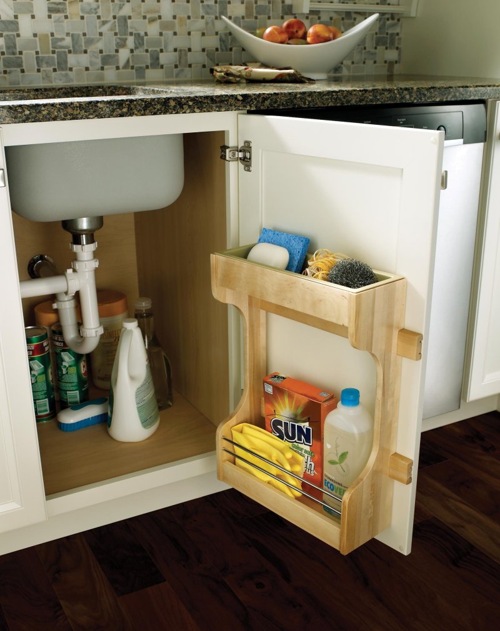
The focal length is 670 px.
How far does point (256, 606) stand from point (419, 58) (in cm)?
176

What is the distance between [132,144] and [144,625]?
93 cm

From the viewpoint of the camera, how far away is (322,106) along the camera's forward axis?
140cm

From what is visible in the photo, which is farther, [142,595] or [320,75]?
[320,75]

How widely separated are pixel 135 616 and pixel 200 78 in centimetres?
145

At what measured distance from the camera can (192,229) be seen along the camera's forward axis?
163 centimetres

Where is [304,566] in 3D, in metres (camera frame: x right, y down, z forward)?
(0.11, 0.52, 1.38)

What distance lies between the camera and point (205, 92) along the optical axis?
4.34 ft

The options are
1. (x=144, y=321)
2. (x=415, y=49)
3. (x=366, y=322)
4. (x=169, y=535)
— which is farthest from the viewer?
(x=415, y=49)

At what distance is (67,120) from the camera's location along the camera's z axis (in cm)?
117

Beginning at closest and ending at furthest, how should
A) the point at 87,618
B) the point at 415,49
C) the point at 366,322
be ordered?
1. the point at 366,322
2. the point at 87,618
3. the point at 415,49

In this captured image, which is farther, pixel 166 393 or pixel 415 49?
pixel 415 49

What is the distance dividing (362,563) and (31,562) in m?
0.70

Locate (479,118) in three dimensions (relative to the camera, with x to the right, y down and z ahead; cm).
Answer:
(54, -47, 158)

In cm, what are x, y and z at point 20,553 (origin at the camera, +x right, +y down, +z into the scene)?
(-50, 52, 145)

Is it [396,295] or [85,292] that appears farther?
[85,292]

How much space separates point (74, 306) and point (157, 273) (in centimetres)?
29

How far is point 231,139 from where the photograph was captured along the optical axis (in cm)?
137

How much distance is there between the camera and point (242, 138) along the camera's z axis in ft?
4.47

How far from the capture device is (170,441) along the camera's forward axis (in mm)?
1628

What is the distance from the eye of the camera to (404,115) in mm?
1502

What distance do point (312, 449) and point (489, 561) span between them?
466 mm

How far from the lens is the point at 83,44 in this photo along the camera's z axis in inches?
70.5
